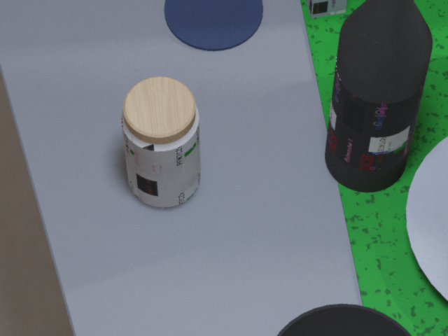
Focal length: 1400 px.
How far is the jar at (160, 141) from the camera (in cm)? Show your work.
Real size ≈ 6.4 cm
Opposite edges: (124, 142), (198, 140)
Apparent size = sqrt((198 - 124)^2 + (142 - 140)^2) = 74 px
Distance from the camera = focal length * real size / apparent size = 1400 * 6.4 / 74 = 121.1 cm
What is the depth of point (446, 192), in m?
1.264
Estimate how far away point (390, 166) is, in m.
1.242
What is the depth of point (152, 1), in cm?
138.7
